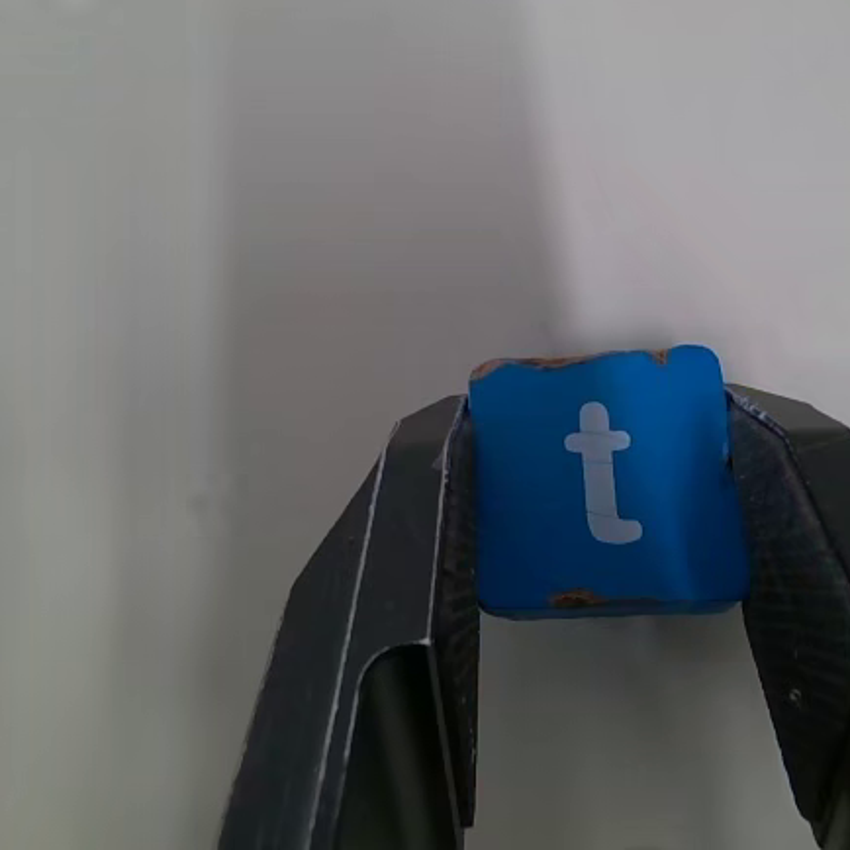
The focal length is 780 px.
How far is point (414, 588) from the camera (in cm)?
6.4
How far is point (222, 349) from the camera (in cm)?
11.7
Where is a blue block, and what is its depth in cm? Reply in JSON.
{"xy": [606, 482], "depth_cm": 9.1}
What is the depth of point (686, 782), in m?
0.087
